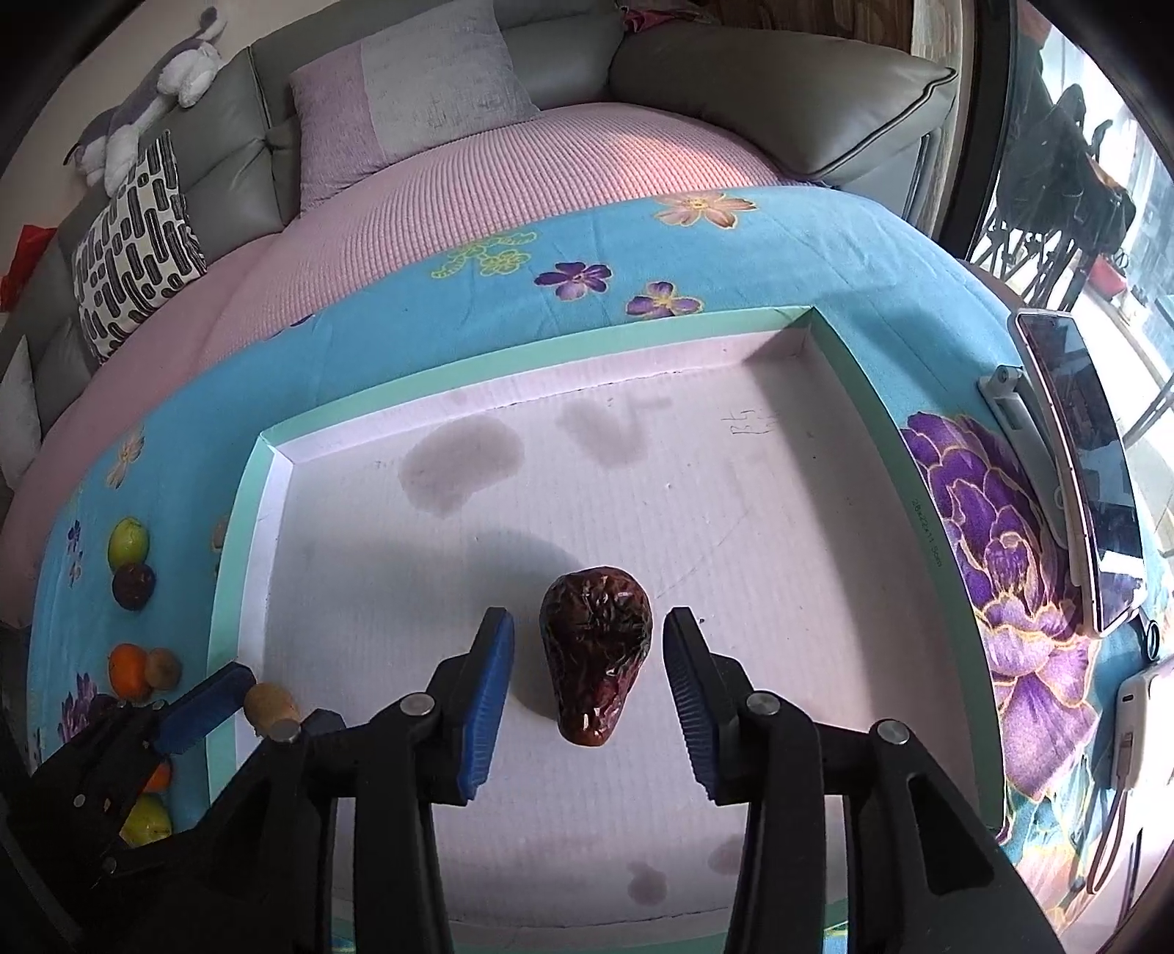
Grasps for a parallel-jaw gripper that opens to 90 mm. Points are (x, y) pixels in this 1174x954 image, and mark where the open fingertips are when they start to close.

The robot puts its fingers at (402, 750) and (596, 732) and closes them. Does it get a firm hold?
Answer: No

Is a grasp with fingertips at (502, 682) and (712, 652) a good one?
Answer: Yes

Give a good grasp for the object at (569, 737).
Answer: [[522, 676], [690, 650]]

